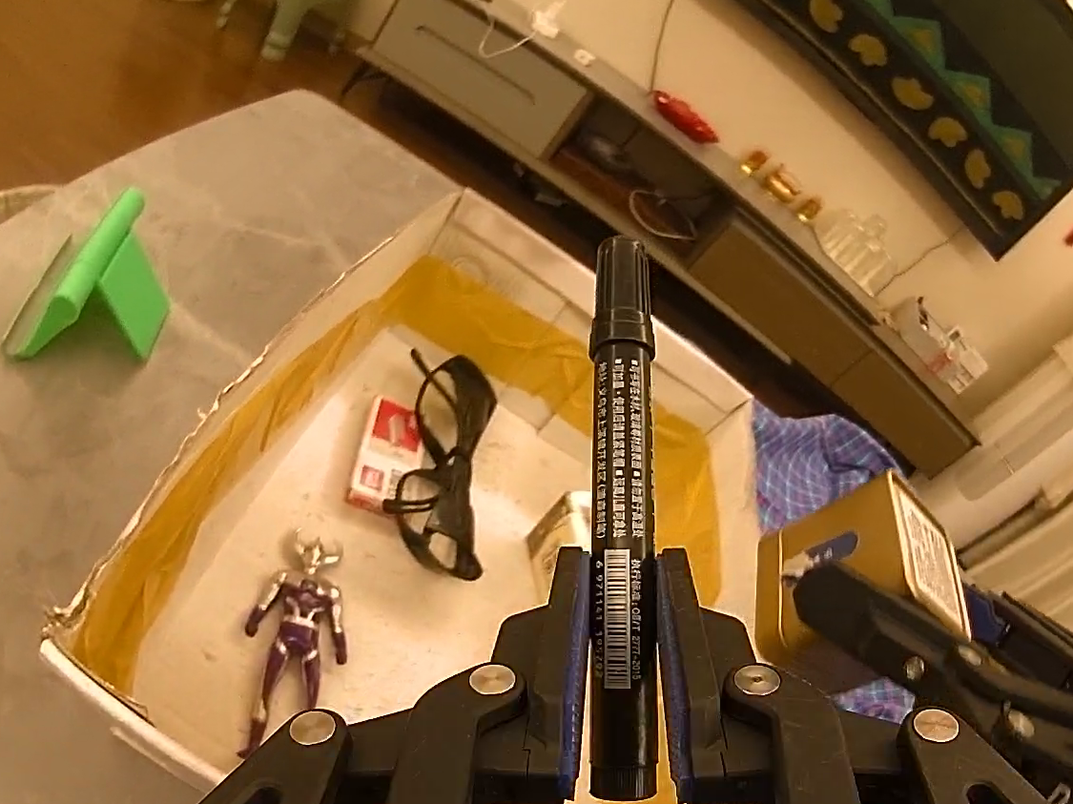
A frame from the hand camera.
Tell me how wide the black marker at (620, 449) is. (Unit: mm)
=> Around 14 millimeters.
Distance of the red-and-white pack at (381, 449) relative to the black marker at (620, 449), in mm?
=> Around 219 millimeters.
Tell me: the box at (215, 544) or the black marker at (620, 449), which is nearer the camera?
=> The black marker.
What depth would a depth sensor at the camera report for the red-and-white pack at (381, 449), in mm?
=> Around 303 millimeters.
